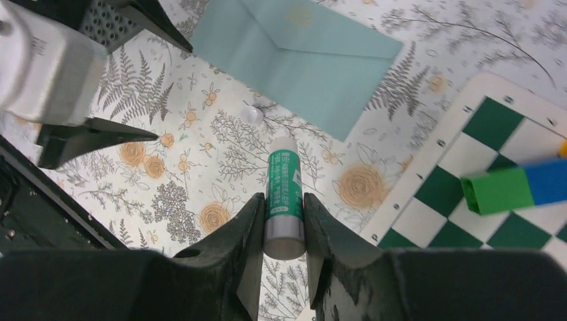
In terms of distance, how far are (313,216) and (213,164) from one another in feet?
0.826

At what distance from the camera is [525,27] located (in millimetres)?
251

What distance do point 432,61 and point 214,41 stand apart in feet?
0.775

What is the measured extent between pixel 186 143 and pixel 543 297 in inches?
14.03

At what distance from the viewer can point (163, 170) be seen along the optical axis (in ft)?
1.190

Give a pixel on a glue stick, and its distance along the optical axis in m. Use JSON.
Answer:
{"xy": [284, 180], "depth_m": 0.149}

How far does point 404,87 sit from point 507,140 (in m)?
0.102

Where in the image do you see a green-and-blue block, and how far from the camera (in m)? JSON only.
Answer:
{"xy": [515, 187], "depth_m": 0.228}

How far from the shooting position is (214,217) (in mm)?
343

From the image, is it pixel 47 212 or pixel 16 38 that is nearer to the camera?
pixel 16 38

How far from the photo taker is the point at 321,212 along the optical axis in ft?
0.371

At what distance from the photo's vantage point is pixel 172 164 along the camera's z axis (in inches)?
14.11

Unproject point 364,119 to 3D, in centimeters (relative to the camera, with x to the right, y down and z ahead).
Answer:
(7.8, -4.5, 29.2)

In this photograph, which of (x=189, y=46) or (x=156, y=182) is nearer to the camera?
(x=189, y=46)

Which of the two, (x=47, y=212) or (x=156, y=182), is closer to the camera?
(x=156, y=182)

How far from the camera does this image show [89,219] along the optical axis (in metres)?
0.404

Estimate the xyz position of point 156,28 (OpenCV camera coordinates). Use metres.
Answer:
(-0.106, -0.110, 0.234)

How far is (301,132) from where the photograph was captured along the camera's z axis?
311mm

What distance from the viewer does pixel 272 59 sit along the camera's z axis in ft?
1.041
